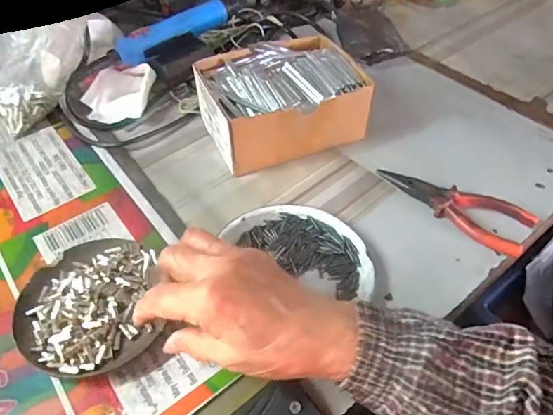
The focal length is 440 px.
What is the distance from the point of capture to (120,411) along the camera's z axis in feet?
0.976

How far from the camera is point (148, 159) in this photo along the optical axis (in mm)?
474

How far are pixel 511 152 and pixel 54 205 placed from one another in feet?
1.563

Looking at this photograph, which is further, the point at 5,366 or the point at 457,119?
the point at 457,119

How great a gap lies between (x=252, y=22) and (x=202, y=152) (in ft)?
0.908

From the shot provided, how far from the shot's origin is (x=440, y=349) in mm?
255

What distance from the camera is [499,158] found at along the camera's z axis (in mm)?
477

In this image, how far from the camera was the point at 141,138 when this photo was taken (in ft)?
1.638

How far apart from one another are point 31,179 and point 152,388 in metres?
0.261

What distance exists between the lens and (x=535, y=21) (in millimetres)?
719

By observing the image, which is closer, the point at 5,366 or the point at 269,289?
the point at 269,289

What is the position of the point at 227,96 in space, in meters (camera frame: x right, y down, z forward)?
(-0.050, -0.112, 0.448)

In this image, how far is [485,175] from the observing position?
468 mm

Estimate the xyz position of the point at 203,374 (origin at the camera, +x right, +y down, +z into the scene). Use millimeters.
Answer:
(-52, 118, 314)

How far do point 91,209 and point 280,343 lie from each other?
0.845ft

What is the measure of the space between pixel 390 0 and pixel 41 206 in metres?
0.638

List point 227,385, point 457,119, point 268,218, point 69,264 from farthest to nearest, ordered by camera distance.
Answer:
point 457,119 > point 268,218 > point 69,264 > point 227,385

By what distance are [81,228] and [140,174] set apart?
83 millimetres

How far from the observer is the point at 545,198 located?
44.6 cm

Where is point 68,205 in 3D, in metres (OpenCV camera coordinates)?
(-0.200, -0.002, 0.425)

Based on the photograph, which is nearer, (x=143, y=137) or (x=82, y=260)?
(x=82, y=260)

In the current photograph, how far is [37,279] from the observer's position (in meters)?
0.352

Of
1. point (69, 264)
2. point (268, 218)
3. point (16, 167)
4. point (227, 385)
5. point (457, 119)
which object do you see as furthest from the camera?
point (457, 119)
